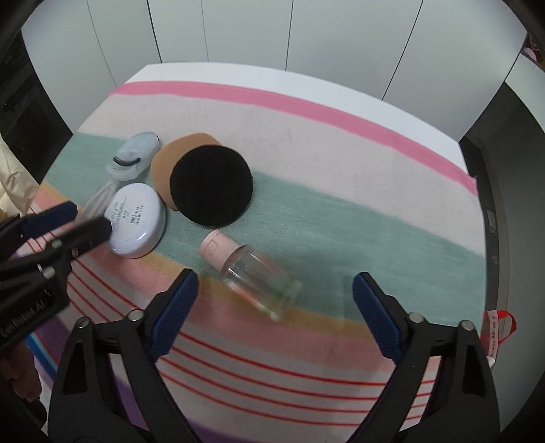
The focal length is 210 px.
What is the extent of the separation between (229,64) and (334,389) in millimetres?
373

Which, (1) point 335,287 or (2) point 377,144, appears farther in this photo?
(2) point 377,144

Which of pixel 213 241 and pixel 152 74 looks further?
pixel 152 74

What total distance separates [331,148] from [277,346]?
0.534 feet

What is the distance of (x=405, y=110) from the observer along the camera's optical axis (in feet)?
2.367

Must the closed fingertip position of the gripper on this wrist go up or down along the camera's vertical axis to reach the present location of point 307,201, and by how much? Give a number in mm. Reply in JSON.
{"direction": "up", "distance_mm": 46}

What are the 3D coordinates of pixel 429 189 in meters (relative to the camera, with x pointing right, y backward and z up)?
(0.155, -0.166, 0.025)

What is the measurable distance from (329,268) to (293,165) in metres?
0.084

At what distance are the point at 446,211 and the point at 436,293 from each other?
85 millimetres

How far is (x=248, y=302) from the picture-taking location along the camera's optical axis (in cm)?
12.2

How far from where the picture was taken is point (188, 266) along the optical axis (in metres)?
0.128

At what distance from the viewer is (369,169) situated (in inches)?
6.66

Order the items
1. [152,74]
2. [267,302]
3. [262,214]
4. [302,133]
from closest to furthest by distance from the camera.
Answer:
[267,302] → [262,214] → [302,133] → [152,74]

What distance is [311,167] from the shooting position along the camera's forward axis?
0.166 meters

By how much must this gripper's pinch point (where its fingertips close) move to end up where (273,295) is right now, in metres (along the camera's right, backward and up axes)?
(-0.001, 0.015, -0.010)

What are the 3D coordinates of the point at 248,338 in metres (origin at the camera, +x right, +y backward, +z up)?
(-0.015, -0.112, -0.076)

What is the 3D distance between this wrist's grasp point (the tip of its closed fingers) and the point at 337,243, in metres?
0.048

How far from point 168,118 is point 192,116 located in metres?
0.029

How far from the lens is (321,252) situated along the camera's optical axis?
5.40 inches

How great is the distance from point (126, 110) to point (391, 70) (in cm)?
90.4

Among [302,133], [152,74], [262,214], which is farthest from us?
[152,74]

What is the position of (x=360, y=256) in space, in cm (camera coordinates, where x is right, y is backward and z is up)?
(6.1, -13.7, -2.9)

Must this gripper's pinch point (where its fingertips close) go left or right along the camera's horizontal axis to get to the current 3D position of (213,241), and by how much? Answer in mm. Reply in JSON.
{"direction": "left", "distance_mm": 35}

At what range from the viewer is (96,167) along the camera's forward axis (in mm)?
159

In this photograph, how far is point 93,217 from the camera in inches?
4.57

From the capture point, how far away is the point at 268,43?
28.64 inches

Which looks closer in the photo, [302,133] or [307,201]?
[307,201]
